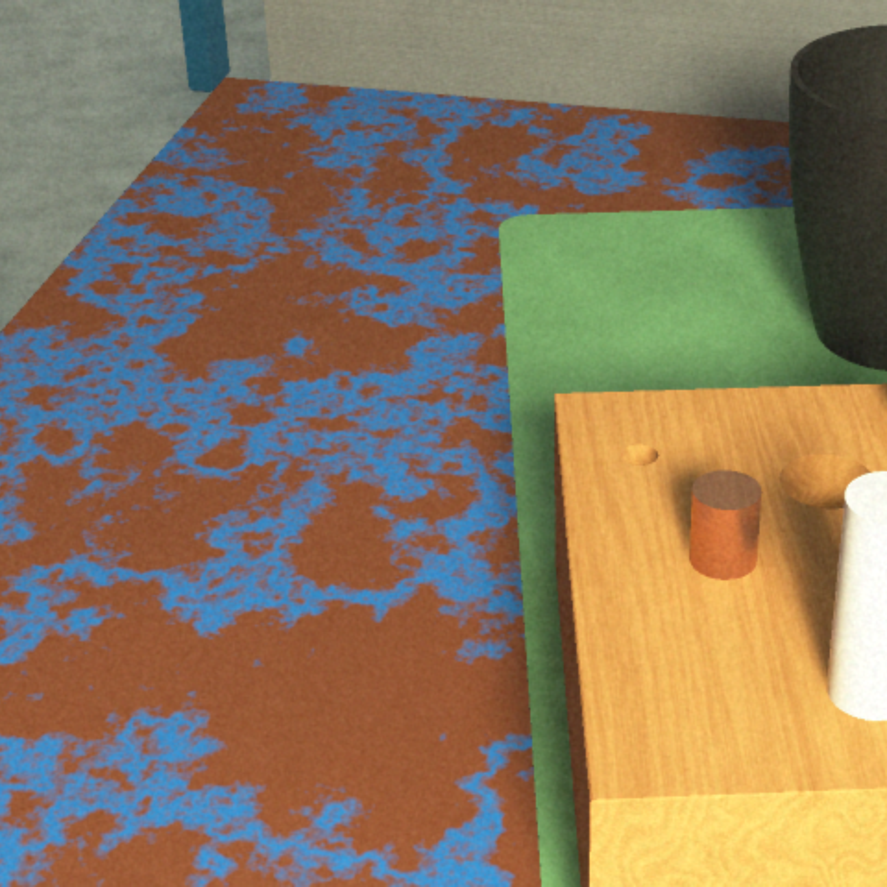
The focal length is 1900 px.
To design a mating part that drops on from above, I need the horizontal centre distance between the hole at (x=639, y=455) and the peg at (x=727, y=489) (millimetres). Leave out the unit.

53

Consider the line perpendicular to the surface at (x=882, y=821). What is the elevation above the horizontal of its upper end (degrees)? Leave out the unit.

0

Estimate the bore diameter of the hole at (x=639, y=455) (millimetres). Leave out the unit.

11

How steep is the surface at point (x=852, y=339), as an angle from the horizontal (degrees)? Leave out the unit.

75

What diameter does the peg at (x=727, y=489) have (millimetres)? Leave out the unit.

18

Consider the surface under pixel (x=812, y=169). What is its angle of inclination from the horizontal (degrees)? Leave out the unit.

86

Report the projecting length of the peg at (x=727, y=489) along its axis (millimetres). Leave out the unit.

22

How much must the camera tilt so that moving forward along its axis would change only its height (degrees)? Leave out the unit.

56

